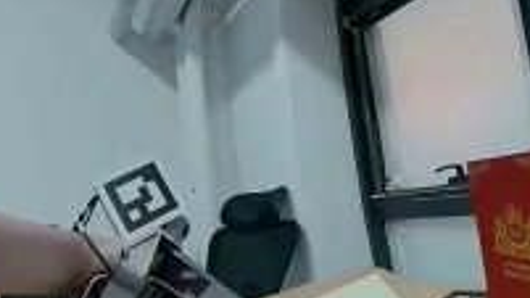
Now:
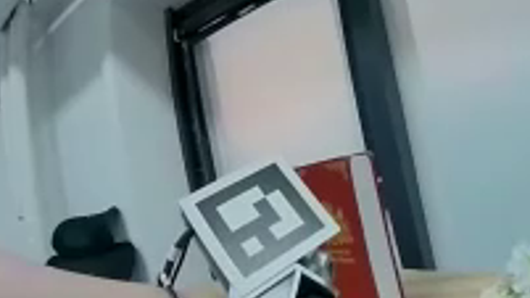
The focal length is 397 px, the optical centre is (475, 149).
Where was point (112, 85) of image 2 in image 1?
[283, 71]
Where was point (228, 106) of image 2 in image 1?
[399, 93]
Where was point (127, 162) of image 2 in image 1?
[299, 145]
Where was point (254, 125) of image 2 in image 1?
[426, 112]
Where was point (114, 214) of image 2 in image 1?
[282, 193]
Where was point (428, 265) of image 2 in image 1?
out of view
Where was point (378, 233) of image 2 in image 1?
out of view
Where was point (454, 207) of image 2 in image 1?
out of view
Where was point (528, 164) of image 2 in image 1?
out of view
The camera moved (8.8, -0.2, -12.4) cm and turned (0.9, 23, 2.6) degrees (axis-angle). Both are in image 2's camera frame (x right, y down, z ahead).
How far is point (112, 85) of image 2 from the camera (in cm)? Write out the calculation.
In image 1: (283, 71)
Lens distortion: too large to triangulate
Depth ≈ 113.3 cm
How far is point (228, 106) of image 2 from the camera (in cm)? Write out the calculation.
In image 1: (399, 93)
Lens distortion: too large to triangulate
Depth ≈ 139.5 cm
